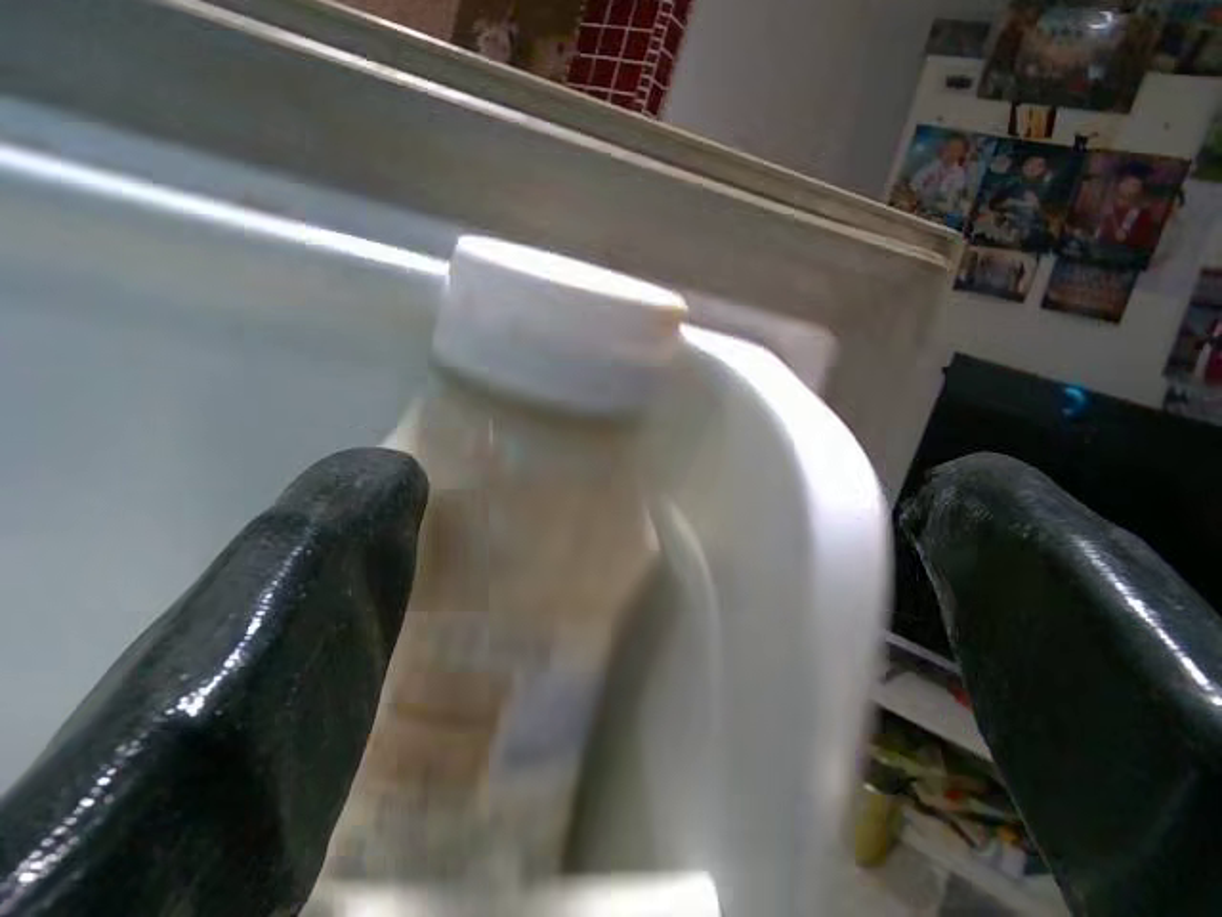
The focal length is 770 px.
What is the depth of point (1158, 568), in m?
0.071
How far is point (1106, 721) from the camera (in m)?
0.067
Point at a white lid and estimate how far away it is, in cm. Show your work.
Position in the image: (541, 325)
Opposite edges: (445, 299), (668, 362)
Apparent size = sqrt((668 - 445)**2 + (362 - 299)**2) = 232 px
Actual size ~ 3.4 cm
Depth = focal length * actual size / apparent size = 770 * 3.4 / 232 = 11.3 cm
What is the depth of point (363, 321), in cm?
12.4
